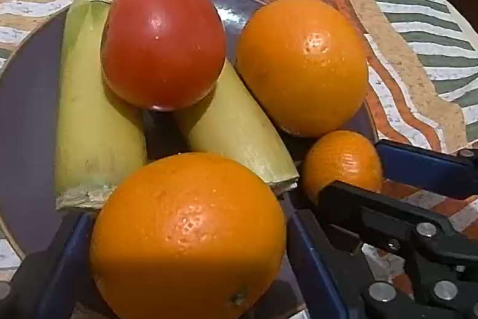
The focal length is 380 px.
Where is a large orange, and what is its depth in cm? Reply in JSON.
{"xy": [303, 65], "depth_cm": 14.9}
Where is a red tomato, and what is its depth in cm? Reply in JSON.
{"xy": [165, 44], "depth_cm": 12.7}
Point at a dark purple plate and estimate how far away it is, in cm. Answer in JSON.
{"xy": [21, 92], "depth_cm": 16.9}
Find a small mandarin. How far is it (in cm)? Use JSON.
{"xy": [342, 164], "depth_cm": 14.7}
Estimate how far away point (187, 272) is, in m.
0.095
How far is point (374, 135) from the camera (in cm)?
18.4
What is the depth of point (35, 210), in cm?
14.2
